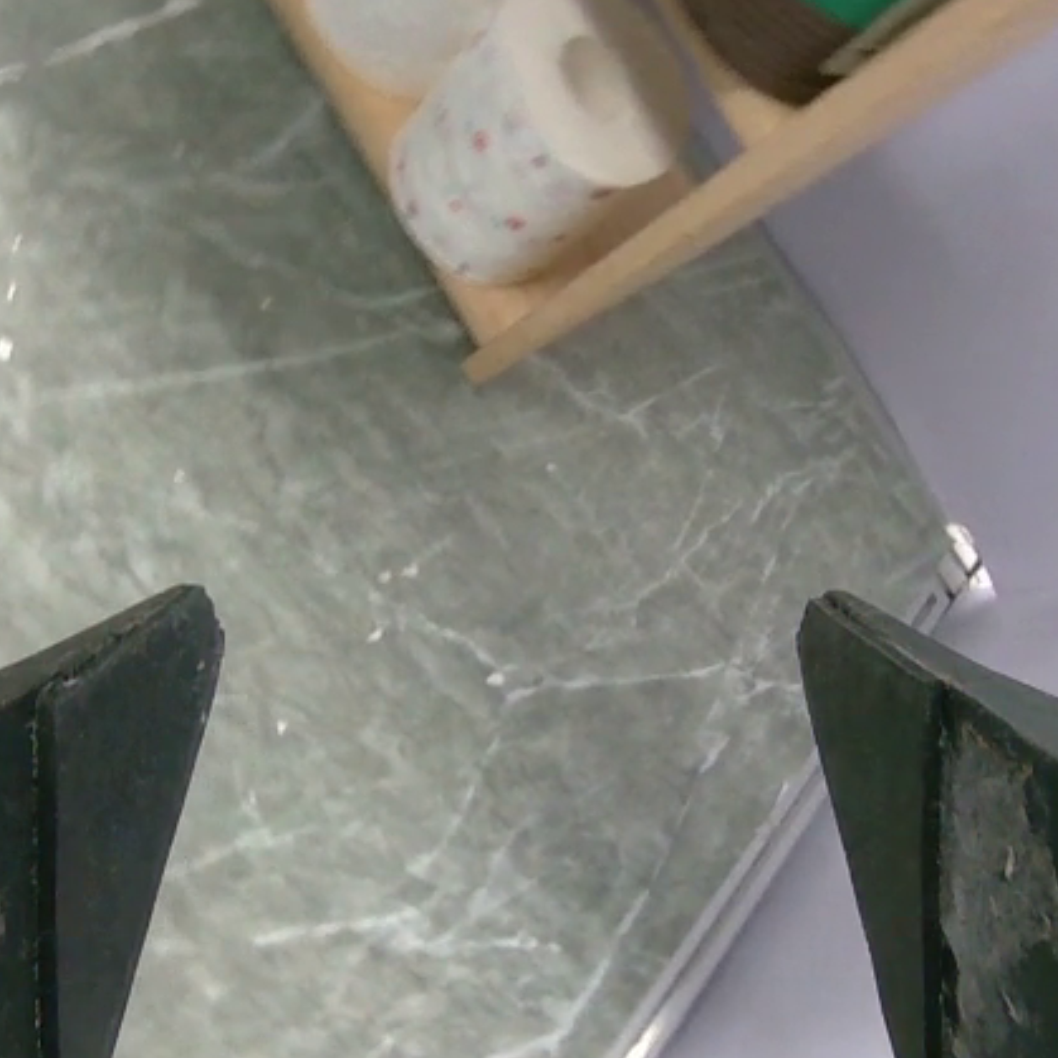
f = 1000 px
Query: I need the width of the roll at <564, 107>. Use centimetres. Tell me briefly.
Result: The estimated width of the roll at <564, 107> is 9.8 cm.
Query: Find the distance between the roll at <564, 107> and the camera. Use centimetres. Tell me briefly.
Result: The z-distance from the camera to the roll at <564, 107> is 43.3 cm.
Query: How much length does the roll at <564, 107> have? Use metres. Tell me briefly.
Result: Judging from the image, the roll at <564, 107> is about 0.155 m long.
